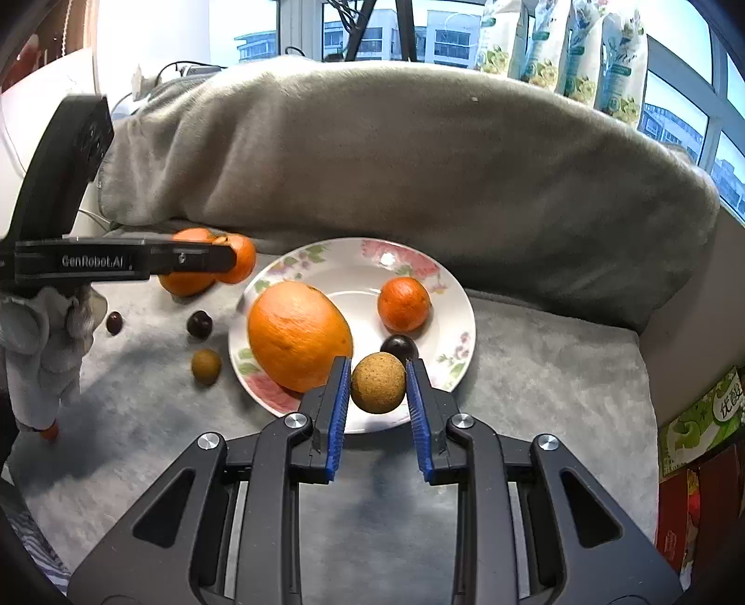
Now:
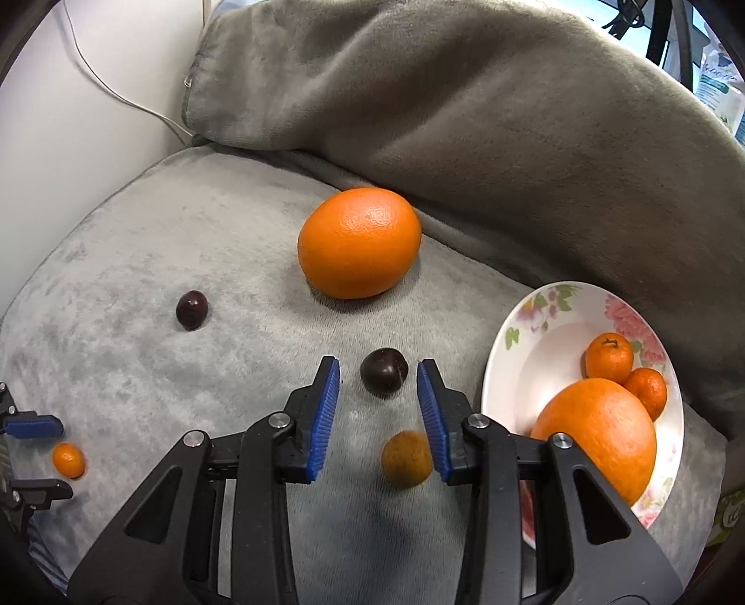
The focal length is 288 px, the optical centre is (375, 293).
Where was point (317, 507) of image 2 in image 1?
[165, 404]
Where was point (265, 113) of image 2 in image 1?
[145, 199]
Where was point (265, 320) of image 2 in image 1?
[149, 319]
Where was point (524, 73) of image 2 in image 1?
[247, 127]
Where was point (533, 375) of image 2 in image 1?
hidden
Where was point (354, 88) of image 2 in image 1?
[179, 172]
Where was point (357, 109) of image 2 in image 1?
[186, 184]
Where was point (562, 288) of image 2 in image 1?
[313, 248]
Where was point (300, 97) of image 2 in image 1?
[158, 185]
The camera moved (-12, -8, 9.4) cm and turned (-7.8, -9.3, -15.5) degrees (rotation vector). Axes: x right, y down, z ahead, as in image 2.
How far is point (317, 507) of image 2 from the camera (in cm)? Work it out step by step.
Match in image 1: (165, 404)
Lens distortion: too large to triangulate
Estimated depth ≈ 10.4 cm
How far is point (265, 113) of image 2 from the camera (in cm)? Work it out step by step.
Match in image 1: (145, 199)
Lens distortion: too large to triangulate
Estimated depth ≈ 21.9 cm
